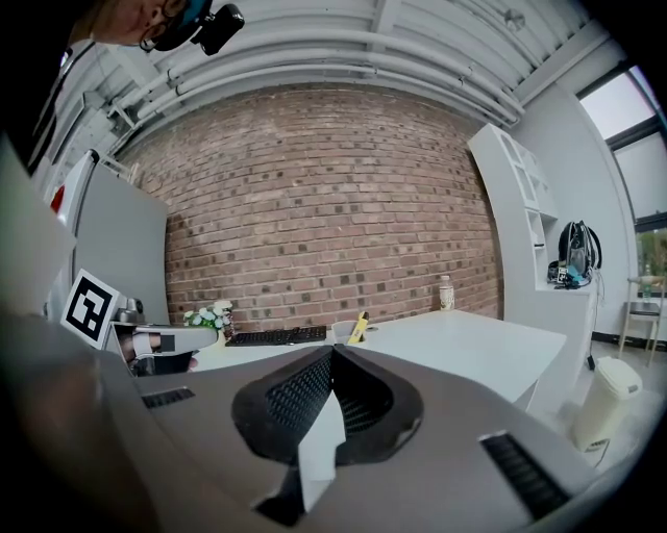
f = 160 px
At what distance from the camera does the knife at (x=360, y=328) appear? 46.3cm.
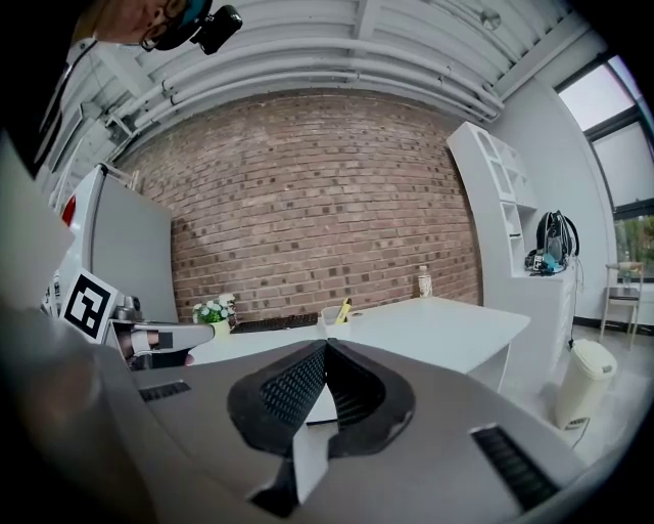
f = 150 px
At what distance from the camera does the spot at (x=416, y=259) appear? 87.4cm.
